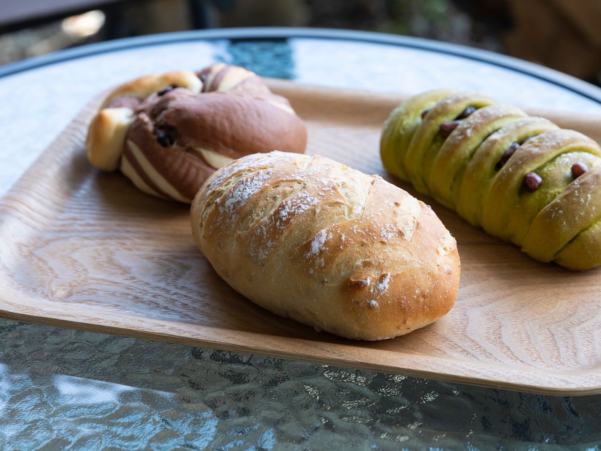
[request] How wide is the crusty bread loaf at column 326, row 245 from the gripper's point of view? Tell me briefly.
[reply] 7.5 centimeters wide.
